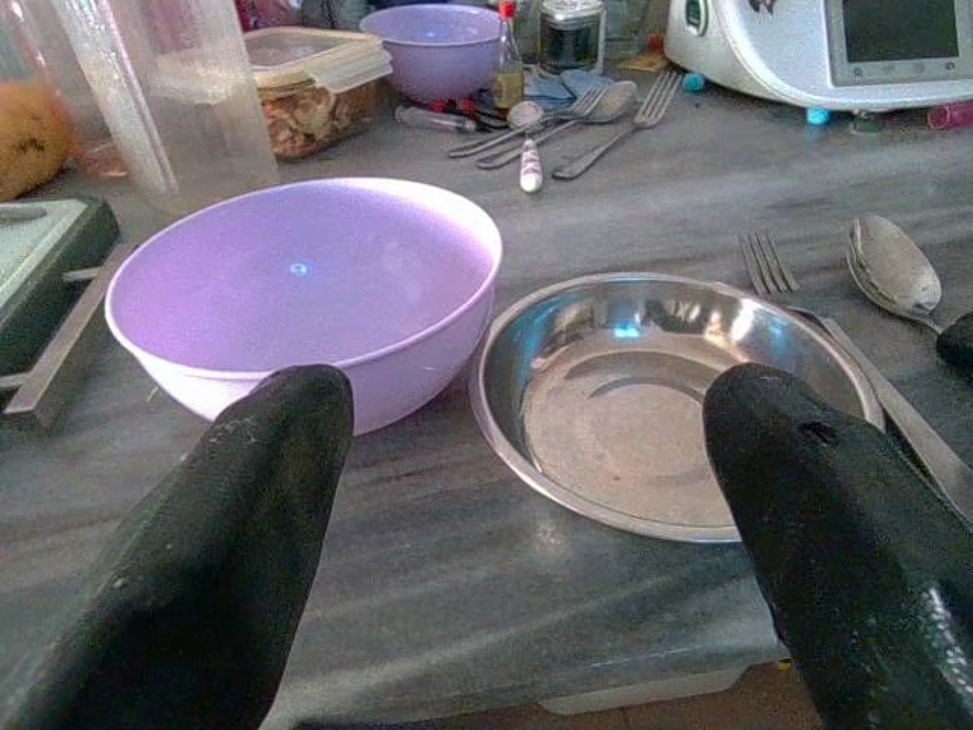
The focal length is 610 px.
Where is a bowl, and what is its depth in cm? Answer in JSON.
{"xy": [359, 274], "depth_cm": 27.4}
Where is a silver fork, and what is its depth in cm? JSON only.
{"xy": [660, 95], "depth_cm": 55.8}
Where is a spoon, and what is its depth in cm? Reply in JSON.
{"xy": [890, 266], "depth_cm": 31.3}
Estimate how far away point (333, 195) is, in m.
0.28
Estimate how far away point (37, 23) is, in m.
0.40
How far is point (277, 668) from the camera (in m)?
0.07
